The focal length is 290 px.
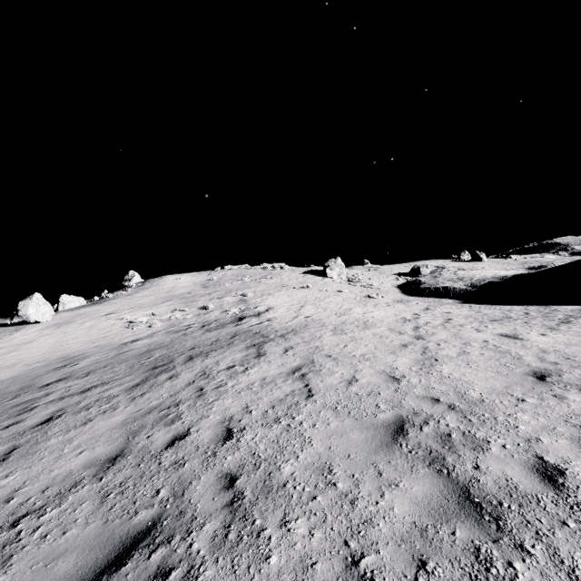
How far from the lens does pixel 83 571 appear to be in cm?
322

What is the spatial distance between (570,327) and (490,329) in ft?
10.4

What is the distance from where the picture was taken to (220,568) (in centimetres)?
294

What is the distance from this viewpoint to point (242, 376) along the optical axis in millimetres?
8695

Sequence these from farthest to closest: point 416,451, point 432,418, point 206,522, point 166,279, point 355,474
point 166,279, point 432,418, point 416,451, point 355,474, point 206,522

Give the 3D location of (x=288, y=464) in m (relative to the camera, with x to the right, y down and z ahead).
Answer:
(-0.03, 2.65, 4.43)

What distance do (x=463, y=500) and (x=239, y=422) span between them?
159 inches

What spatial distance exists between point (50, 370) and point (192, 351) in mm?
6862

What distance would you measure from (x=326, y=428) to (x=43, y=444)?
637 centimetres

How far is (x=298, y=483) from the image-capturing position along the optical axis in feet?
13.1

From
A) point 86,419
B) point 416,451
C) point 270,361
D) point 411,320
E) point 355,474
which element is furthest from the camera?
point 411,320

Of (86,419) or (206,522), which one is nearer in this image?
(206,522)

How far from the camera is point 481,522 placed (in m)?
3.00

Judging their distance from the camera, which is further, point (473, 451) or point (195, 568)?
point (473, 451)

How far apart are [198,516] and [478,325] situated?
14340mm

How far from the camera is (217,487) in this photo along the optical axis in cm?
418

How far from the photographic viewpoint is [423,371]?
24.7ft

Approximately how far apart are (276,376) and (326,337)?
4.77 meters

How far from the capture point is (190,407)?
23.1 ft

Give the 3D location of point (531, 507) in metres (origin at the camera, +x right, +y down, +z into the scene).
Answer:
(2.56, 2.30, 3.09)

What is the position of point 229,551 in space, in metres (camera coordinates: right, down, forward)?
(-0.66, 2.79, 3.11)

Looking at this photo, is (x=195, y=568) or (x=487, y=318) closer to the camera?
(x=195, y=568)

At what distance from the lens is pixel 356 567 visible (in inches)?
107
